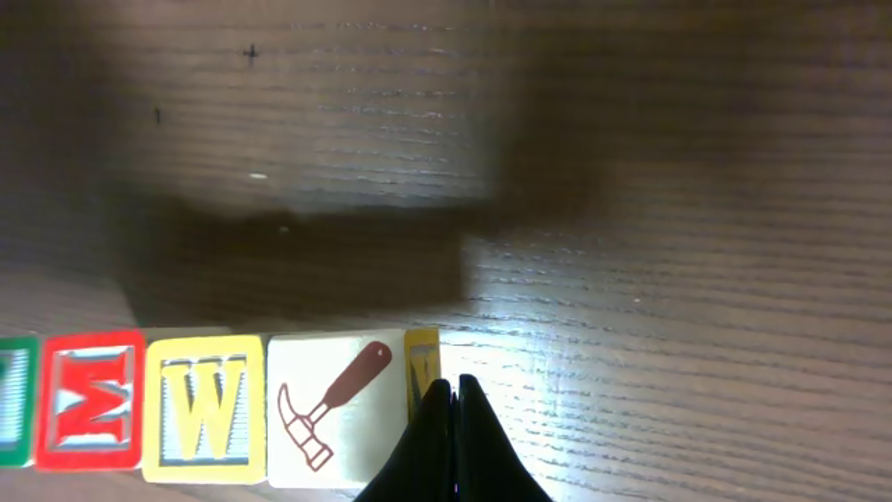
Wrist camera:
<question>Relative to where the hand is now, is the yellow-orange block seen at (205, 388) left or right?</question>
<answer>left</answer>
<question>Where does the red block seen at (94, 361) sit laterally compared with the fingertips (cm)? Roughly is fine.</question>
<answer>left: 7</answer>
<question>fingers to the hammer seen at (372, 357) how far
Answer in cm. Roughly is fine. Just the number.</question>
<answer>2</answer>
